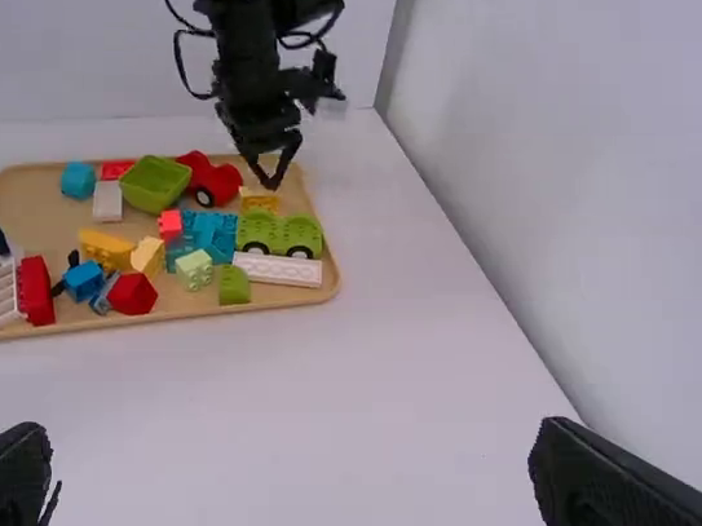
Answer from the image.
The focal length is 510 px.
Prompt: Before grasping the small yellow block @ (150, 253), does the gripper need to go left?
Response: Yes

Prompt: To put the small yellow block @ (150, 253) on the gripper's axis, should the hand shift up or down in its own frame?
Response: Down

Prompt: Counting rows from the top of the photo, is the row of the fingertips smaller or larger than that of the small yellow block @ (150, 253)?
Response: Larger

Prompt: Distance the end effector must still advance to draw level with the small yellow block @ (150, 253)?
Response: 39 cm

